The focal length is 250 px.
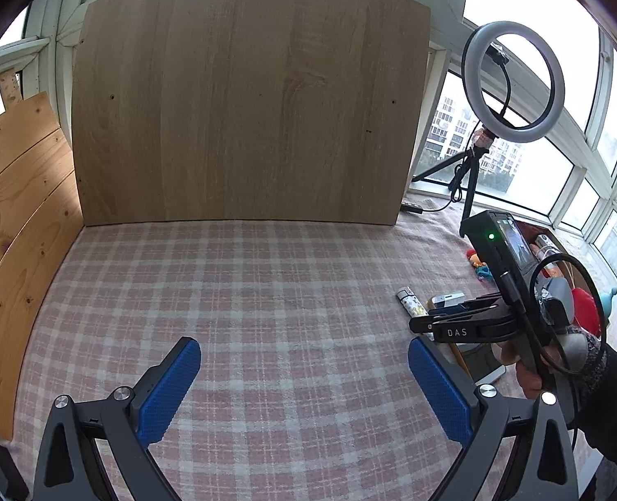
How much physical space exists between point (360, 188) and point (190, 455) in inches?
15.82

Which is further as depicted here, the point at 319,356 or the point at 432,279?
the point at 432,279

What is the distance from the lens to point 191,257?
0.303 m

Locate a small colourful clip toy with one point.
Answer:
(479, 265)

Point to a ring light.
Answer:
(514, 80)

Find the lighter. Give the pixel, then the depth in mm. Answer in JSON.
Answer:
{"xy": [410, 300], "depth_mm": 295}

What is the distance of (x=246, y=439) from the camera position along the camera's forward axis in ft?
0.532

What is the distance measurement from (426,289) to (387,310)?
82mm

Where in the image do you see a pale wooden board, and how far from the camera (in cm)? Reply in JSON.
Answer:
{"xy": [243, 109], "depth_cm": 29.0}

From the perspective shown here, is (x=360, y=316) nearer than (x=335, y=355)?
No

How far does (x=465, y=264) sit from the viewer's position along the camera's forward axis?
384mm

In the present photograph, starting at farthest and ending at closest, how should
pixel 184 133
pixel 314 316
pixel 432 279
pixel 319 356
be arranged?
pixel 432 279 > pixel 184 133 > pixel 314 316 > pixel 319 356

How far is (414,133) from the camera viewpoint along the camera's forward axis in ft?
1.139

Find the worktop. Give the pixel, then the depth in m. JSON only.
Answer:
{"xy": [268, 282], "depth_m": 0.294}

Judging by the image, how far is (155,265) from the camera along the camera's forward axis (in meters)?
0.282

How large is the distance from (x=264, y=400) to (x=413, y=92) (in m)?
0.449

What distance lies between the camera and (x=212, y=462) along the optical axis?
0.139 meters

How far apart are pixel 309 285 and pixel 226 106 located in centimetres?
25.9

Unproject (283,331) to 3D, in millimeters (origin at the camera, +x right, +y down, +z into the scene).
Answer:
(-25, 83, 250)

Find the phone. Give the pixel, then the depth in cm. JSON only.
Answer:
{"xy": [449, 299], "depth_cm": 30.4}

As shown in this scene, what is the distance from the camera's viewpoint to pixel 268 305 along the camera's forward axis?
10.64 inches

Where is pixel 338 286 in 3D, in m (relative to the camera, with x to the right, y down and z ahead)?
(0.037, 0.044, 0.306)

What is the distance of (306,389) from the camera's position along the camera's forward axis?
20.6 cm
